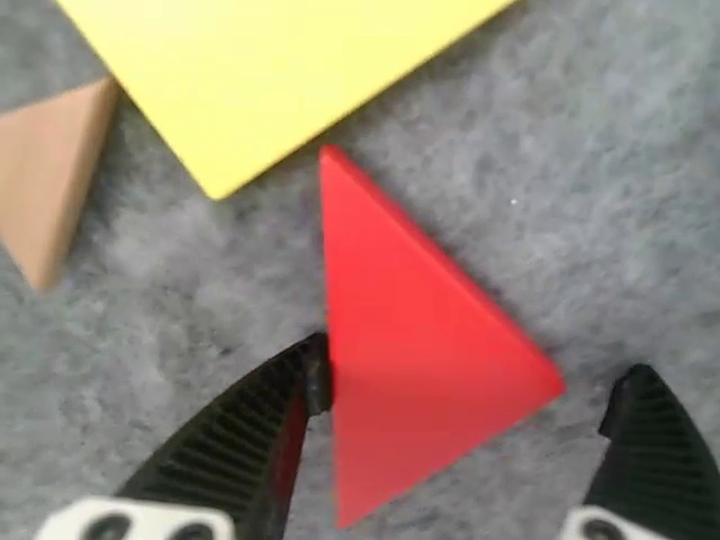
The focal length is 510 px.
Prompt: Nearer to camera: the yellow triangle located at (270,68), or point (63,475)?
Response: The yellow triangle located at (270,68)

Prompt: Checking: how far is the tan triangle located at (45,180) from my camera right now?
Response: About 100 mm

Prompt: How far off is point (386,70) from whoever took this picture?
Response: About 88 mm

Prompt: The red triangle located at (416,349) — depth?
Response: About 109 mm

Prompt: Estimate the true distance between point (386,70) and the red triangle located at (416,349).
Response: About 56 mm

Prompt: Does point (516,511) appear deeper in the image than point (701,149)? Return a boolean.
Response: True

